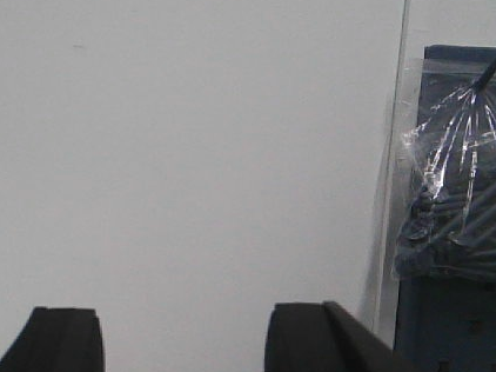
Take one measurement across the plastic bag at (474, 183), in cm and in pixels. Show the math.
Actual span ≈ 22.7 cm
Endpoints: (466, 278), (484, 87)
Span in the image = sqrt((484 - 466)^2 + (278 - 87)^2) = 192 px
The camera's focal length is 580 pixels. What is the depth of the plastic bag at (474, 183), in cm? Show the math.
Depth = focal length * actual span / span in the image = 580 * 22.7 / 192 = 68.6 cm
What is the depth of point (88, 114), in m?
0.73
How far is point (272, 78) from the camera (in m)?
0.73
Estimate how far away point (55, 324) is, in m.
0.10
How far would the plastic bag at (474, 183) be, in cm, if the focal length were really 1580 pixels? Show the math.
Depth = focal length * actual span / span in the image = 1580 * 22.7 / 192 = 186.8 cm
